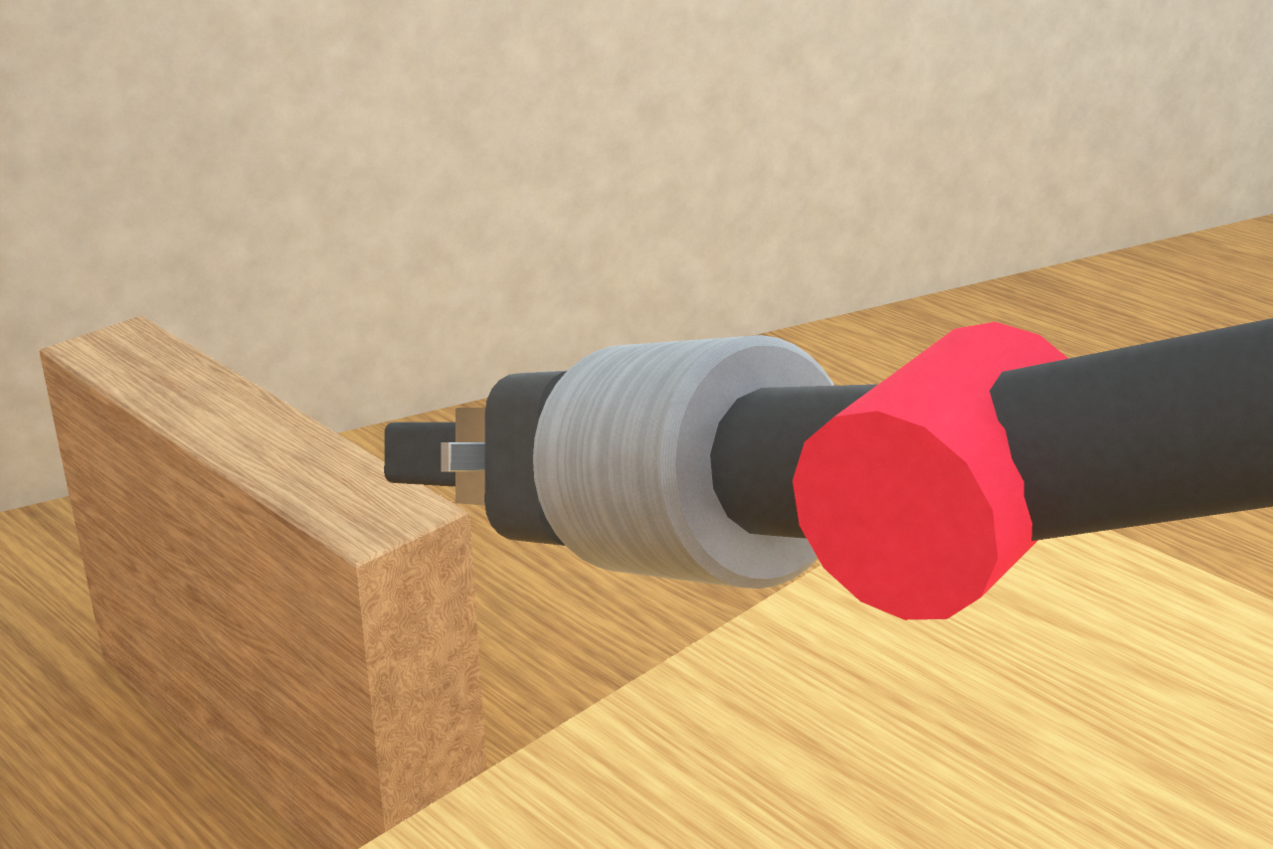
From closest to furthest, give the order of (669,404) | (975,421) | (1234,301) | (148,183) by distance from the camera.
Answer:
(975,421)
(669,404)
(148,183)
(1234,301)

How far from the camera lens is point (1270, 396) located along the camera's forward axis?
0.34m

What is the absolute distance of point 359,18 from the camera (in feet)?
8.58

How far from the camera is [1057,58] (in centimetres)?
333.0

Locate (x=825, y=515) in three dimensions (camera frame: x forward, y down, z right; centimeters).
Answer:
(39.4, 2.2, 4.7)

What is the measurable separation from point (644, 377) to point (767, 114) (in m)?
2.68

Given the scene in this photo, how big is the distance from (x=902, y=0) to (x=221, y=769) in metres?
1.92

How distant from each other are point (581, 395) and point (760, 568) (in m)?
0.08

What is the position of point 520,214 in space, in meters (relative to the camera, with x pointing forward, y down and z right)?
(2.911, -0.382, -0.210)

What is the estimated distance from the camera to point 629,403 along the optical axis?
45.8cm

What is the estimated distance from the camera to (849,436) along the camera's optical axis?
379mm

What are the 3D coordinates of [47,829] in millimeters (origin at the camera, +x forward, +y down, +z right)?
(2042, 516, -751)

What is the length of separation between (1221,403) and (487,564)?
225.2 cm

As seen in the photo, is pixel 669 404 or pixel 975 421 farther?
pixel 669 404

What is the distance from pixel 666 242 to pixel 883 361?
0.50 metres

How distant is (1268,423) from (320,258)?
2.54 m

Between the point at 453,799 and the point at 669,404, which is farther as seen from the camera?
the point at 453,799

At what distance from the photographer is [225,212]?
265.5cm

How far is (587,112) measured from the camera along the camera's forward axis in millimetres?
2883

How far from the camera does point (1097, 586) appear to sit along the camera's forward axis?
110.7cm

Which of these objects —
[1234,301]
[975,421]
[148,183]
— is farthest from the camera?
[1234,301]

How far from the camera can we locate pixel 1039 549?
1.15 metres

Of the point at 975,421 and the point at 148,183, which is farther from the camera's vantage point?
the point at 148,183
